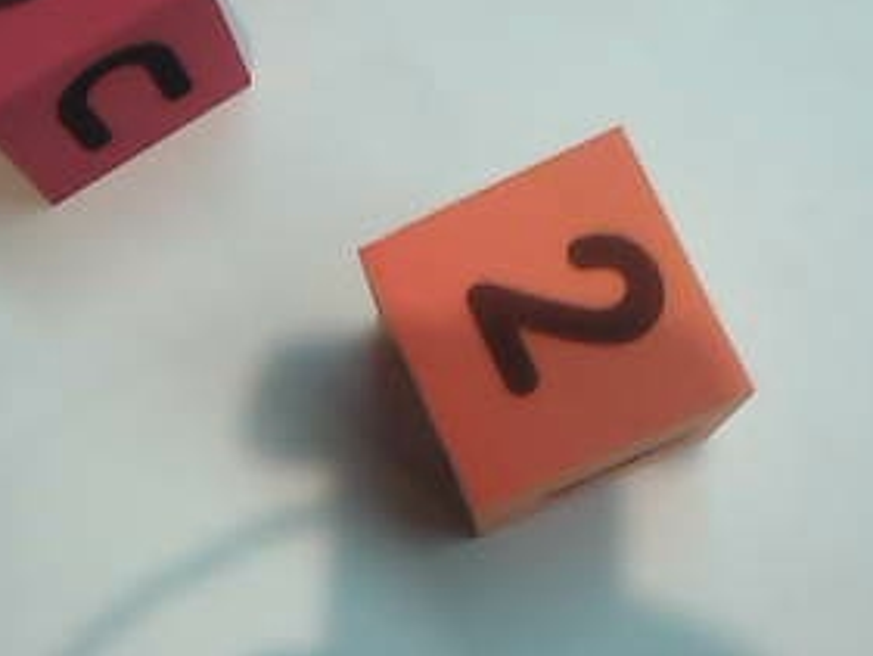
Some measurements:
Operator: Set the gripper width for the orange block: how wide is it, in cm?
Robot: 5.0 cm
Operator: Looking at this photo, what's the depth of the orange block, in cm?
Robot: 23.9 cm
